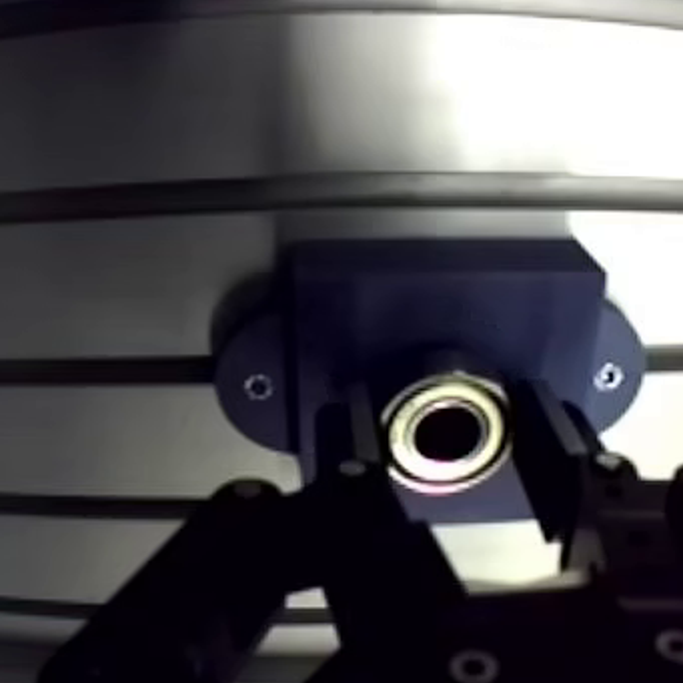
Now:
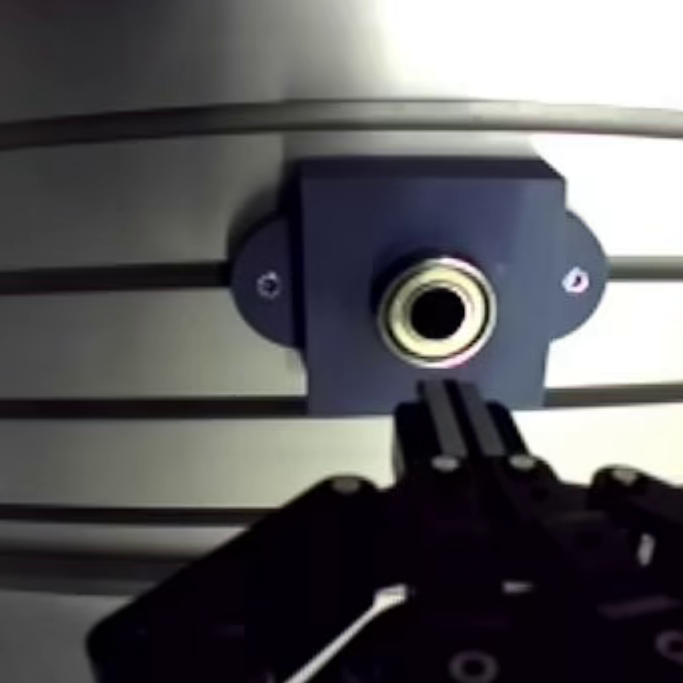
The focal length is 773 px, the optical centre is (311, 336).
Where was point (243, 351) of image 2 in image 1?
[230, 453]
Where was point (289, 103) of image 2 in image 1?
[285, 178]
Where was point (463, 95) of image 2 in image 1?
[489, 167]
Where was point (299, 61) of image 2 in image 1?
[297, 128]
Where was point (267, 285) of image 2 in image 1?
[257, 386]
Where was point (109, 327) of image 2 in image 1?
[86, 423]
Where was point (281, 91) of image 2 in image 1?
[277, 164]
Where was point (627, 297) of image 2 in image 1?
[666, 388]
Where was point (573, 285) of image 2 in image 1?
[606, 381]
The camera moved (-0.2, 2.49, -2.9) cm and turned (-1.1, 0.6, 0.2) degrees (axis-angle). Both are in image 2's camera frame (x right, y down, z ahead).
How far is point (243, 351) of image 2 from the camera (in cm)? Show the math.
Same point in image 1: (230, 453)
Lens distortion: small
Without the rotation = (230, 453) rotated by (1.1, -0.6, -0.2) degrees = (222, 438)
Parallax in y = 438 - 351 = 87 px
Pixels from centre = 438 - 336 = 102 px
Depth = (focal length · move down - pixels from centre · move ahead) / parallax = (773 · 2.49 - 102 · (-2.9)) / 87 = (1924.77 - (-295.8)) / 87 = 2220.57 / 87 = 25.5 cm
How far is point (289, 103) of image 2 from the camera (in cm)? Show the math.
Same point in image 1: (285, 178)
Lens distortion: too large to triangulate
Depth ≈ 22.3 cm
